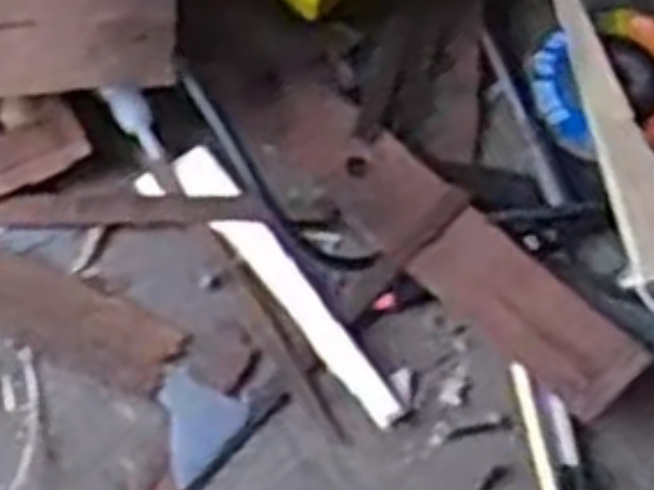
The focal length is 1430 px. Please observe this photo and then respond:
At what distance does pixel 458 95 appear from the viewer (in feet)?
2.271

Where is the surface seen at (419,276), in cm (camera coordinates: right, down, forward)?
(4.1, 1.4, 65.8)

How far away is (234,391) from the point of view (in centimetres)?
63.7

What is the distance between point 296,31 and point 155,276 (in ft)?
0.465

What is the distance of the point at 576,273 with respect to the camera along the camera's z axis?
659mm

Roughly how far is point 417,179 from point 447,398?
103 mm

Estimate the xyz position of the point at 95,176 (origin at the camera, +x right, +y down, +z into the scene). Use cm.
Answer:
(-11.0, -3.2, 67.2)

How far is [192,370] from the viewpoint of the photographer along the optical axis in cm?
63.8

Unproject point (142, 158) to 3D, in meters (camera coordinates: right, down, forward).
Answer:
(-0.088, -0.041, 0.673)

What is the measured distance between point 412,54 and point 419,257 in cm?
10.5

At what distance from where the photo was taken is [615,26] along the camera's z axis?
2.333ft

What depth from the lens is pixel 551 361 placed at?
64.3 cm

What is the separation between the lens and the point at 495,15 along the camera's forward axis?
0.706m

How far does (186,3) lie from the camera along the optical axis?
68.6cm

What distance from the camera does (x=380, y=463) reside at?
2.078 ft
